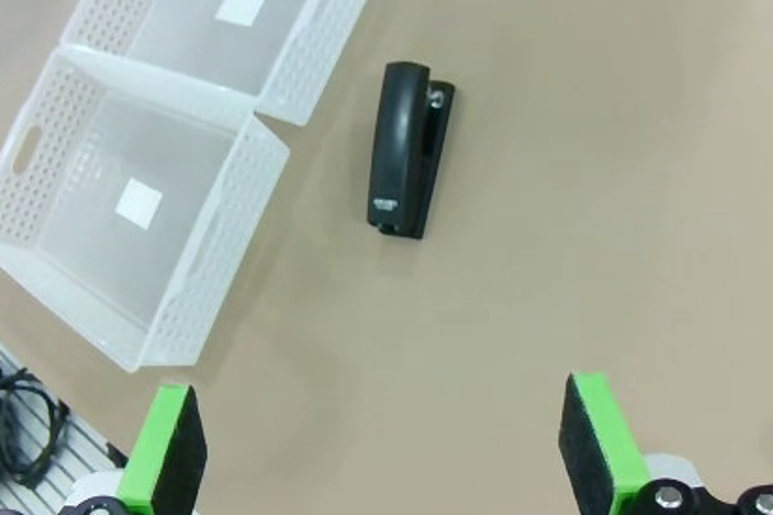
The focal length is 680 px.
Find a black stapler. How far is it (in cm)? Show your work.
Location: (415, 105)
Edge pixels: (389, 235), (423, 66)
Size in the image = sqrt((423 - 389)^2 + (235 - 66)^2) = 172 px
Real size: about 11.6 cm
Distance from the camera = focal length * real size / size in the image = 680 * 11.6 / 172 = 45.9 cm
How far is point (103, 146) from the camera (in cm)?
64.8
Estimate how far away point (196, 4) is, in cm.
65.0
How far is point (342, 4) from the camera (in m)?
0.53
